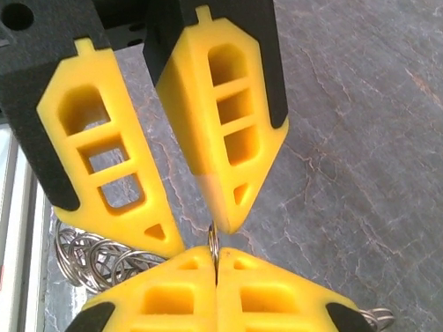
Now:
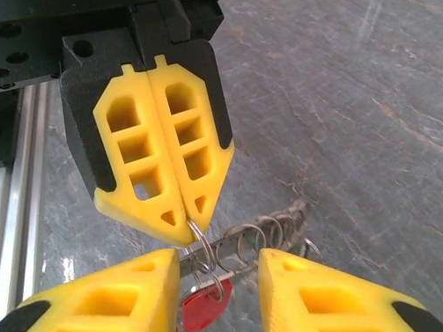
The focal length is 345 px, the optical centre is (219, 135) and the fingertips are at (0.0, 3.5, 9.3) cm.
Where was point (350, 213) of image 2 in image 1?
[369, 194]
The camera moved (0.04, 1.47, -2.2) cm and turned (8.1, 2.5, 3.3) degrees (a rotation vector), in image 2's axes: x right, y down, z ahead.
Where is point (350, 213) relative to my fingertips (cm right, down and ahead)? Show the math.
Match in image 1: (369, 194)
Lens distortion: small
With the camera's turn undone = (369, 194) rotated by (-8.1, -2.5, -3.3) degrees = (361, 236)
Disparity in y = 236 - 213 = 23 px
Pixels from centre = 236 - 135 = 101 px
Depth = (focal length × move down - pixels from centre × move ahead) / disparity = (345 × 1.47 - 101 × (-2.2)) / 23 = (507.15 - (-222.2)) / 23 = 729.35 / 23 = 31.7 cm
Right of the camera ≈ 12.2 cm
Down from the camera ≈ 7.2 cm
Offset = (right, down, depth) - fingertips = (12.2, 7.2, 31.7) - (0.0, 3.5, 9.3) = (12.2, 3.7, 22.4) cm
Would the fingertips close on that exact spot? no
